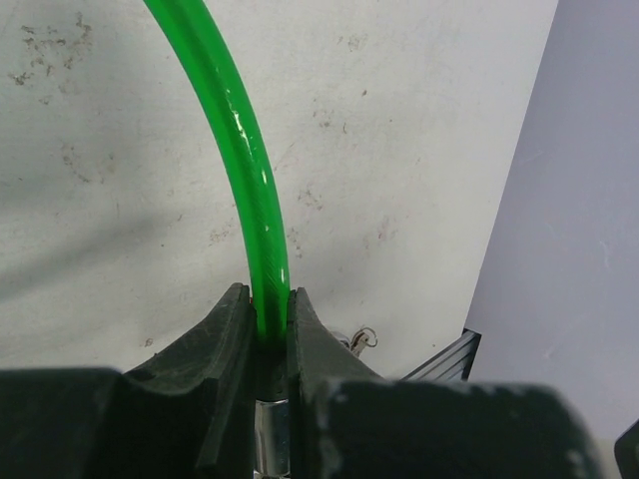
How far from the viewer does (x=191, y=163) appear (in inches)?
8.97

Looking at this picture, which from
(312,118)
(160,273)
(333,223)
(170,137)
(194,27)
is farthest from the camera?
(333,223)

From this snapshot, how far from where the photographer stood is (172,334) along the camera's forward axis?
0.849 ft

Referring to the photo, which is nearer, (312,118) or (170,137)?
(170,137)

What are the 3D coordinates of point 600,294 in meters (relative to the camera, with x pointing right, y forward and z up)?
(0.356, 0.572, -0.071)

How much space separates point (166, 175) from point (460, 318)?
50.7 centimetres

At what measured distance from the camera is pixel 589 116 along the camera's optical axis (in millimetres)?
541

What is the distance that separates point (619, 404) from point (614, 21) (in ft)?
1.533

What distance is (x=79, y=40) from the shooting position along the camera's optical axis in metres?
0.170

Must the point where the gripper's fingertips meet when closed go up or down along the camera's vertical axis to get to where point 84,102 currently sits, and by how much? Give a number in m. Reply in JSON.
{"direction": "up", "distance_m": 0.078}

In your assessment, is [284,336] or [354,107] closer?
[284,336]

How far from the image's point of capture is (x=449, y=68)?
37.9cm

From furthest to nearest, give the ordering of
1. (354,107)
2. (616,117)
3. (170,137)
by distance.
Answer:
1. (616,117)
2. (354,107)
3. (170,137)

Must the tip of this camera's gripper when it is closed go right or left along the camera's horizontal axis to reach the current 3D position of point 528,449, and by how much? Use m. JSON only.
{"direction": "right", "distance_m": 0.031}

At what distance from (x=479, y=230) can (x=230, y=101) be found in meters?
0.511

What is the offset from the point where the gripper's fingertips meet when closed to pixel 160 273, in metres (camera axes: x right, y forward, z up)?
(-0.073, 0.089, -0.001)

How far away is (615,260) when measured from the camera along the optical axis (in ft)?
1.819

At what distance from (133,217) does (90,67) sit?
72 millimetres

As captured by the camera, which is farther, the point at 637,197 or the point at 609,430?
the point at 609,430

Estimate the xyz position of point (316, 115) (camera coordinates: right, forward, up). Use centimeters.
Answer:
(-0.3, 28.3, 8.1)

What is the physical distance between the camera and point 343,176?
1.068 feet

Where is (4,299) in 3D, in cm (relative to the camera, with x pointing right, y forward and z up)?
(-14.1, 18.2, -2.7)

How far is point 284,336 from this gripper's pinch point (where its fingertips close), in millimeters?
53

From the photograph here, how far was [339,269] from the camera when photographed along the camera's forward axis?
364 mm

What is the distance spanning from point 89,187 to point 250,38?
114mm

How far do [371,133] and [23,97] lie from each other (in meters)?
0.232

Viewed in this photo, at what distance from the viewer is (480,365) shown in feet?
2.305
